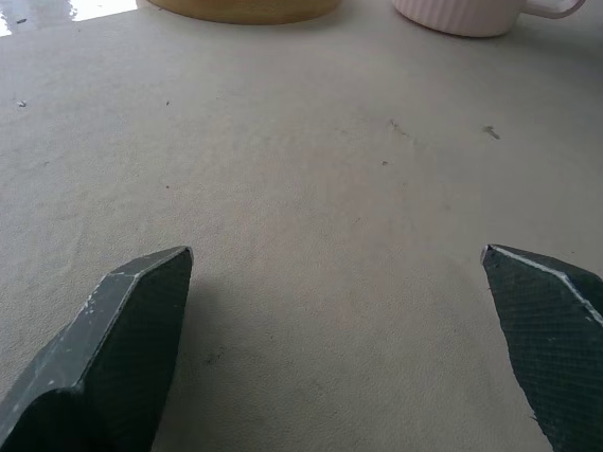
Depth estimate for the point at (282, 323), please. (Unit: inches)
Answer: around 4.0 in
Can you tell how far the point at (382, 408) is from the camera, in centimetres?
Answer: around 8.9 cm
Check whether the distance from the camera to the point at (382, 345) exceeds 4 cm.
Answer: yes
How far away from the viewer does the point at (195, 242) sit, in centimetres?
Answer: around 11.5 cm
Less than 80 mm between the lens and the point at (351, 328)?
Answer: no
